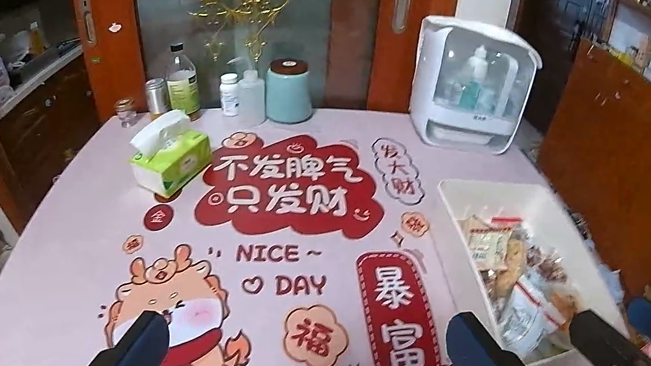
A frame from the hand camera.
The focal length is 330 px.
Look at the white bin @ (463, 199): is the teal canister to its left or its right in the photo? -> Left
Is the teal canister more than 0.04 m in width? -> Yep
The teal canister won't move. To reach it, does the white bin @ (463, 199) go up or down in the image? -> Up
